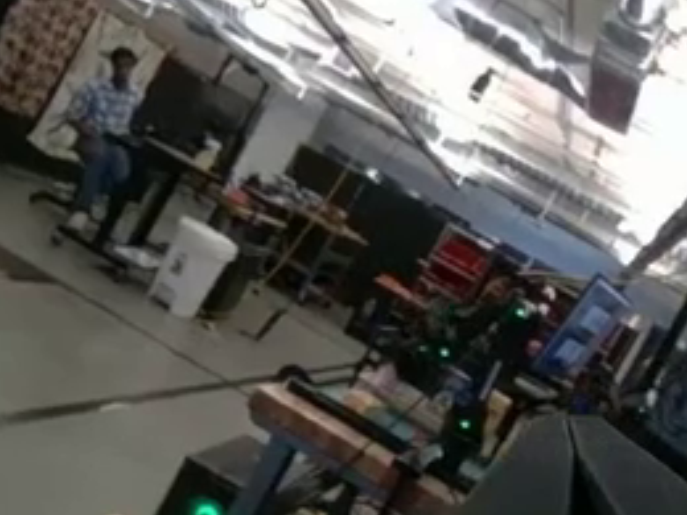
From the viewpoint of this photo, the spot at pixel (537,6) is 5.50 meters away.
The camera depth at the spot at pixel (603,442) is 0.09 meters.
The distance between the lens and the spot at pixel (149,434) is 3.91 meters.
Checking the spot at pixel (9,495) against the spot at pixel (416,204), the farther from the camera turns out to be the spot at pixel (416,204).
